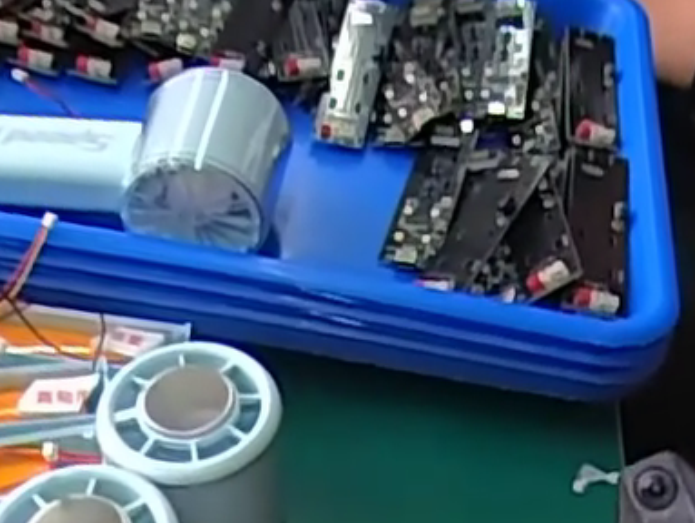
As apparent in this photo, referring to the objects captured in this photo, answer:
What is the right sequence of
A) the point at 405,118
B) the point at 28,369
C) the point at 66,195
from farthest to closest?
1. the point at 405,118
2. the point at 66,195
3. the point at 28,369

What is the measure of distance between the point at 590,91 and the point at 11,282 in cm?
28.0

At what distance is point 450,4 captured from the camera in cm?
57.2

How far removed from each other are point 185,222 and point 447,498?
0.464 ft

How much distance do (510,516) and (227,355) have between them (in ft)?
0.42

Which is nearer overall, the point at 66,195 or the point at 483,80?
the point at 66,195

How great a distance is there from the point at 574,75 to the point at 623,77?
2.2cm

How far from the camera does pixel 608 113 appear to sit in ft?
1.74

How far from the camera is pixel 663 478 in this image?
303 millimetres

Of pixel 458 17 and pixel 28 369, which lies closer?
pixel 28 369

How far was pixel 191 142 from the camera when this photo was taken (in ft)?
1.52

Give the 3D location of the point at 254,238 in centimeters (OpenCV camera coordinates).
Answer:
(-3.4, -0.8, 42.4)

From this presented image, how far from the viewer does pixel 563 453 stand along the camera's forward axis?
0.43 meters

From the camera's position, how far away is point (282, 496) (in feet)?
1.34

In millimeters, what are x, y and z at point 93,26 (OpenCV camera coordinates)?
(-115, -106, 514)

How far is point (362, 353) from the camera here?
42.3 cm

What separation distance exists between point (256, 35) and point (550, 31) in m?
0.15

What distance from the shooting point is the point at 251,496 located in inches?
13.91

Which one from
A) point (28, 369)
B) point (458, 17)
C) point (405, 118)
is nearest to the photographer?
point (28, 369)

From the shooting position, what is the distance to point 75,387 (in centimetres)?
38.7

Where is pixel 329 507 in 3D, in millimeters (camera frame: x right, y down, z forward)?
(-7, 90, 413)

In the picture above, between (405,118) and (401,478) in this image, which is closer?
(401,478)

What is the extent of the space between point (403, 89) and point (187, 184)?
14.6 centimetres
